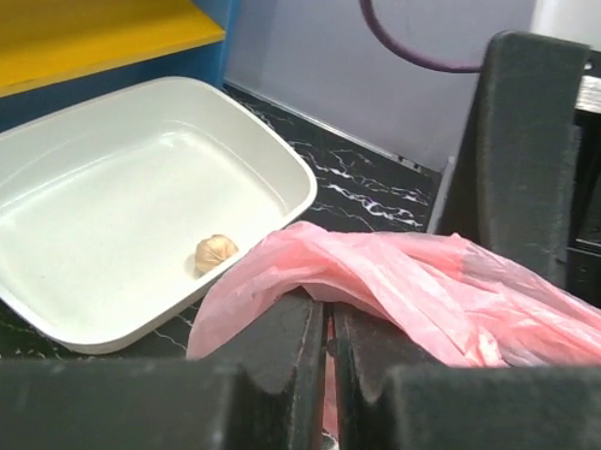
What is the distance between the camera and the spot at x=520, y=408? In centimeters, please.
About 3 centimeters.
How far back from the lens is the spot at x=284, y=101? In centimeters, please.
About 90 centimeters.
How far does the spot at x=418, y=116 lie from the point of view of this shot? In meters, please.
About 0.83 meters.
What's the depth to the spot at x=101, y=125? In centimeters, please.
About 66 centimeters.
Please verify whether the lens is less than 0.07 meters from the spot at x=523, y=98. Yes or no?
No.
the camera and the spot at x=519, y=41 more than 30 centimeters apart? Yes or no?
No.
